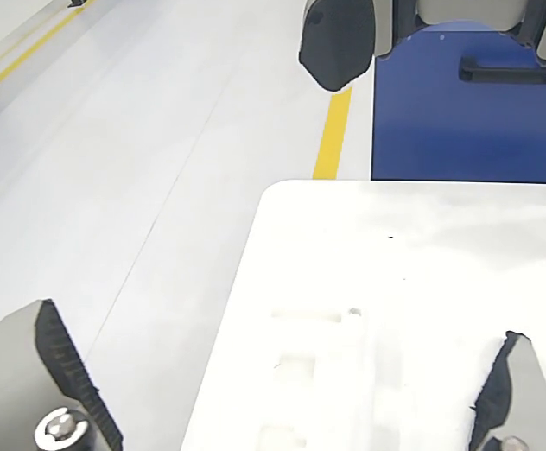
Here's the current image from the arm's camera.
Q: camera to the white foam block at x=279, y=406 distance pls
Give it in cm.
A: Looks like 45.1 cm.
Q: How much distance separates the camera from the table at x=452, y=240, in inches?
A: It's about 25.5 in away.
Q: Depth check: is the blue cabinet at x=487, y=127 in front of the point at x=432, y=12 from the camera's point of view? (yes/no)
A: No
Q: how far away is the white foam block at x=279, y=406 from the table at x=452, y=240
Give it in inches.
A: 15.2 in or so.
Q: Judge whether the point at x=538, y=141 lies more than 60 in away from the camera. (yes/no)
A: No
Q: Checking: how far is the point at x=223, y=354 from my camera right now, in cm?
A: Roughly 51.0 cm from the viewpoint.
